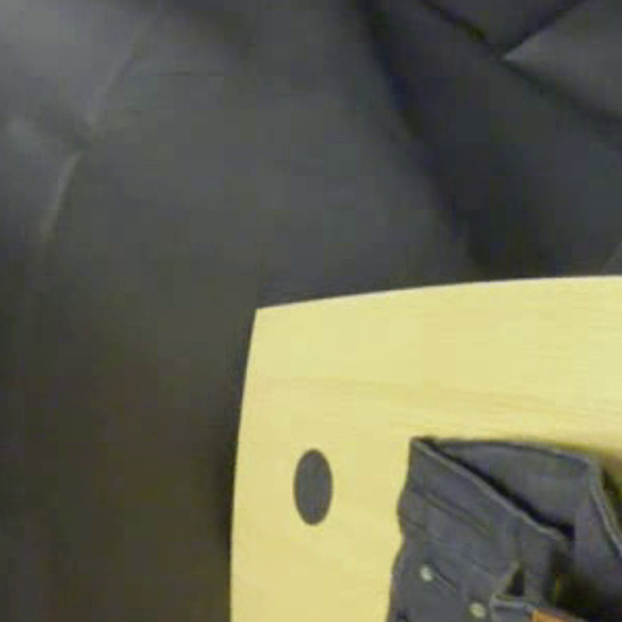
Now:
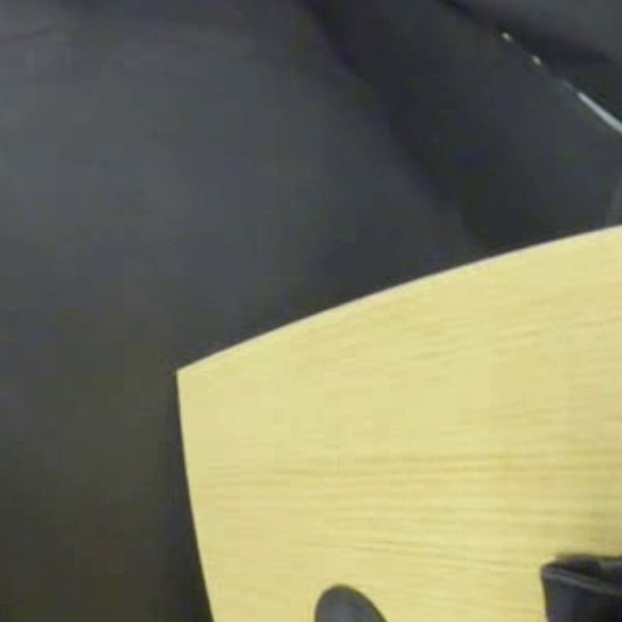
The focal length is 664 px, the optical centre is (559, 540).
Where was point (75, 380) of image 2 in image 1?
[193, 306]
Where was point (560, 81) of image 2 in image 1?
[592, 139]
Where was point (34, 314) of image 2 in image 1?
[177, 262]
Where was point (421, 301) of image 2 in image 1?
[376, 308]
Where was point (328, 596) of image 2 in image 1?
[305, 454]
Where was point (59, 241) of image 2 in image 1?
[201, 219]
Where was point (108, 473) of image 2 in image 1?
[198, 366]
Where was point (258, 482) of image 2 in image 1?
[283, 386]
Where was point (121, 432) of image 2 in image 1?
[213, 343]
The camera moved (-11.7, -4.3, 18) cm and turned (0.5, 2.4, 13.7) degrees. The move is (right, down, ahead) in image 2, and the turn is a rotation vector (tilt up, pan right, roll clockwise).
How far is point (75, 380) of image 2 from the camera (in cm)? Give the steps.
Match in image 1: (193, 306)
Lens distortion: too large to triangulate
Estimated depth ≈ 25.0 cm
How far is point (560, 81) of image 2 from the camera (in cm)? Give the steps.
Match in image 1: (592, 139)
Lens distortion: too large to triangulate
Estimated depth ≈ 49.0 cm
